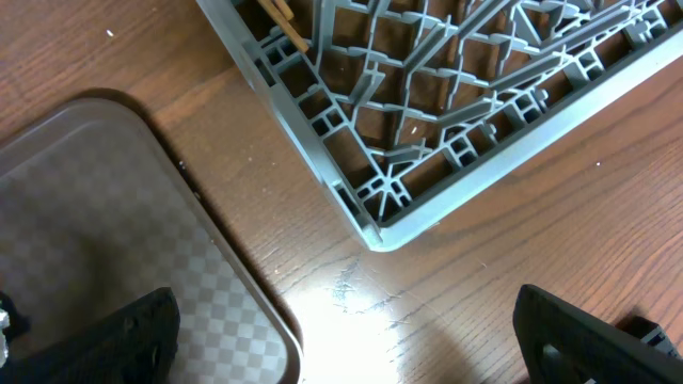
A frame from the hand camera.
TCP lateral offset to the grey rack seen at <624, 16> = right by 21.0 cm
forward fingertip travel left to the grey rack seen at <624, 16> = 21.3 cm
